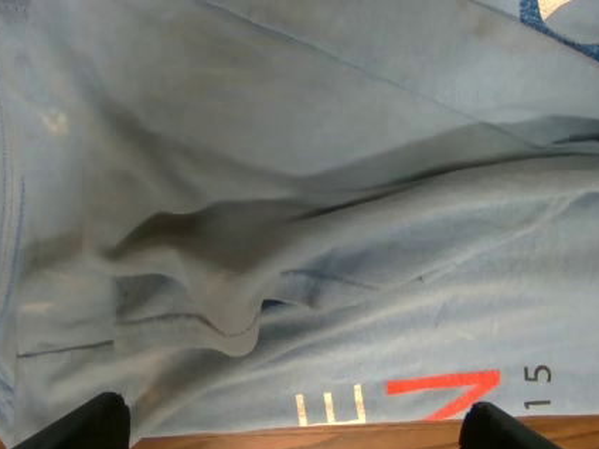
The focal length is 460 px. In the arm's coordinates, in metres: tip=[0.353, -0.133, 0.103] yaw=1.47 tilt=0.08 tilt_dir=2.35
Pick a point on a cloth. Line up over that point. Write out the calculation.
Cloth: at (312, 231)
Going straight down, the gripper lands at: (284, 248)
Gap right in the image ~ 0.011 m
Gap up in the image ~ 0.007 m
Image right, in the arm's axes = (cos(yaw), sin(yaw)) = (cos(1.47), sin(1.47)) = (0.101, 0.995)
Image up, in the arm's axes = (-sin(yaw), cos(yaw)) = (-0.995, 0.101)
Move = gap right * image right + gap up * image up = 0.011 * (0.101, 0.995) + 0.007 * (-0.995, 0.101) = (-0.006, 0.012) m
Target = tip + move = (0.353, -0.133) + (-0.006, 0.012) = (0.347, -0.121) m
Length of the move = sqrt((-0.006)**2 + 0.012**2) = 0.013 m
Lined up to begin with (within 0.02 m)? 0.013 < 0.02, so yes
